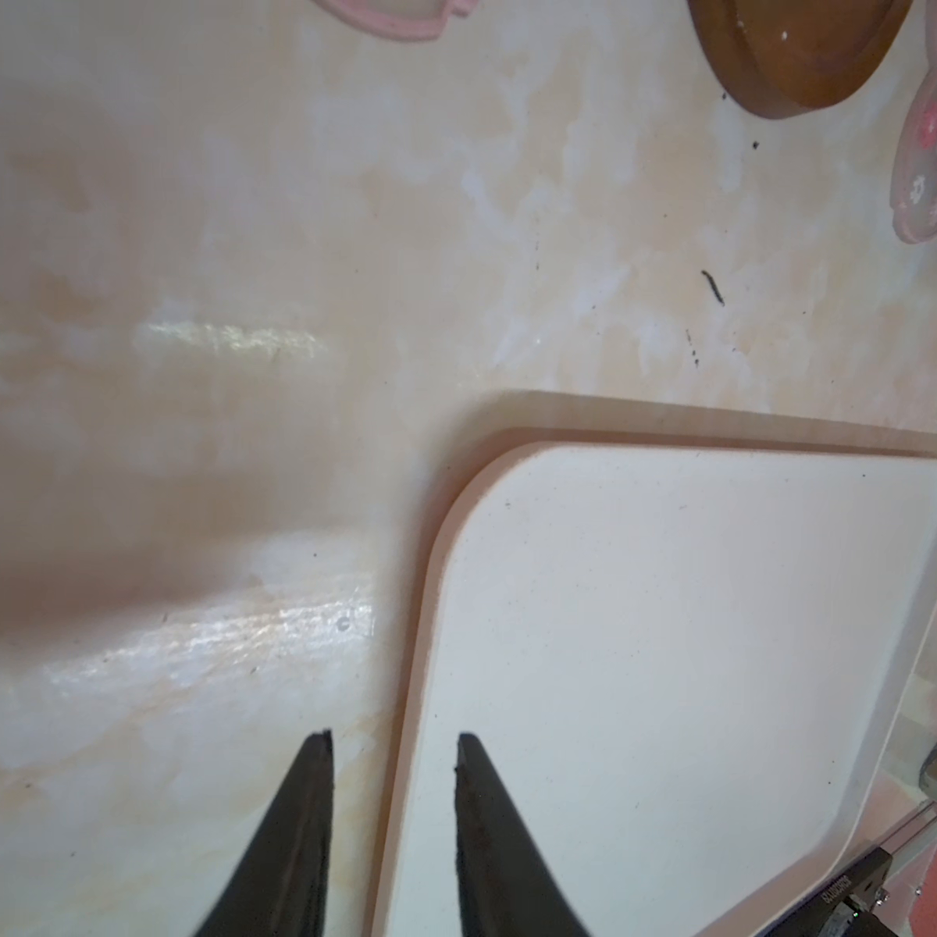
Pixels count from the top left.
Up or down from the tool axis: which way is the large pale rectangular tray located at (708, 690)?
down
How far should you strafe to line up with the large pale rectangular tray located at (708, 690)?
right: 13.9 cm
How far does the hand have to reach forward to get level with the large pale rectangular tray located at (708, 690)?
10.0 cm
